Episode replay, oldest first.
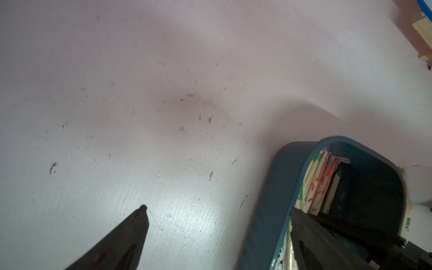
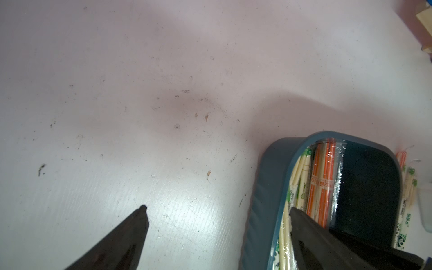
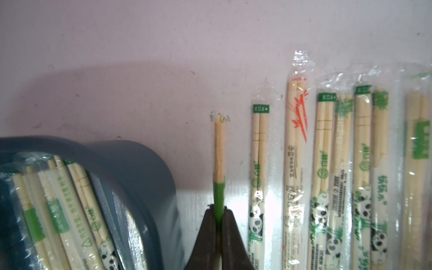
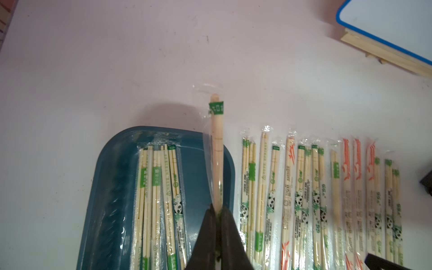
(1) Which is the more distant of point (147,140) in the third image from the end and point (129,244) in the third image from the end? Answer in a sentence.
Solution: Point (147,140) in the third image from the end is further away.
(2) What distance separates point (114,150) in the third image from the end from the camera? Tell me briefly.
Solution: Around 5.9 in.
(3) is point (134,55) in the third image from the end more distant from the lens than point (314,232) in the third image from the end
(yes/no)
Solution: Yes
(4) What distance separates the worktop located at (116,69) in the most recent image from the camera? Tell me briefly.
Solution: Depth: 9.7 in.
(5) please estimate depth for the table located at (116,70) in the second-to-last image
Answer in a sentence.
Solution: It's roughly 4.6 in from the lens.
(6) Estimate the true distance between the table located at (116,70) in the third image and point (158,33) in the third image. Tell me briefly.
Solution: About 1.6 in, straight-line.
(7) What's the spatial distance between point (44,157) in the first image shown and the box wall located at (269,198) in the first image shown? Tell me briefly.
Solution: approx 9.0 in
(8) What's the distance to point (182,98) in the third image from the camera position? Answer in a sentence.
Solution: I'd estimate 4.6 in.
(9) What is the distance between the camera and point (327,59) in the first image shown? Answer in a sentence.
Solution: I'd estimate 8.7 in.
